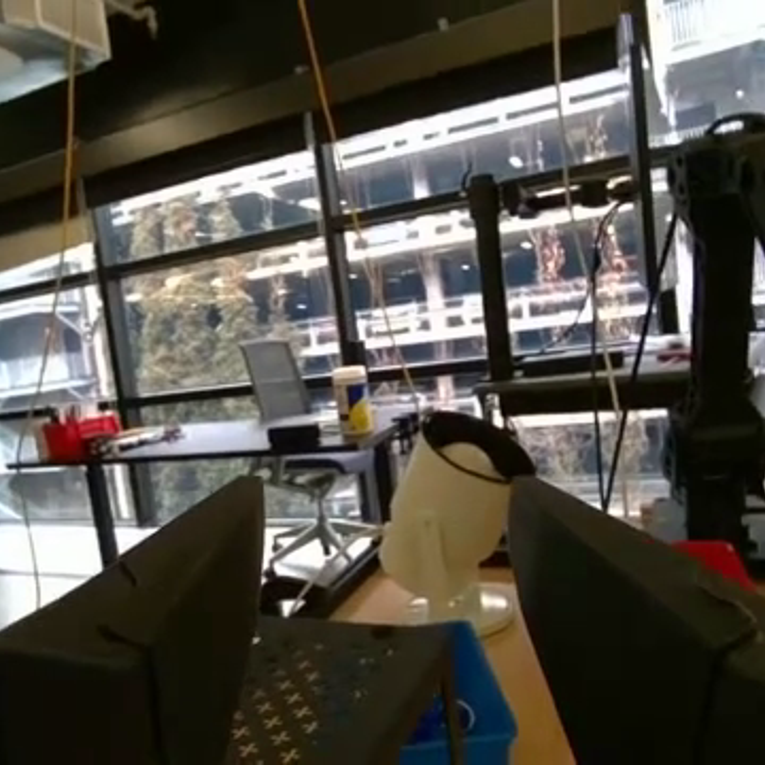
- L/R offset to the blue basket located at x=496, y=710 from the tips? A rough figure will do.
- Right 9 centimetres.
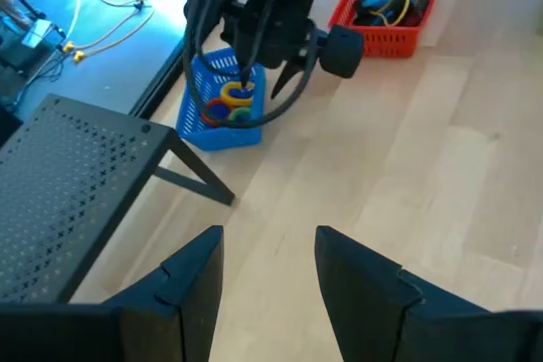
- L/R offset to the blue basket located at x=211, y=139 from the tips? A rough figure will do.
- Left 5 centimetres.
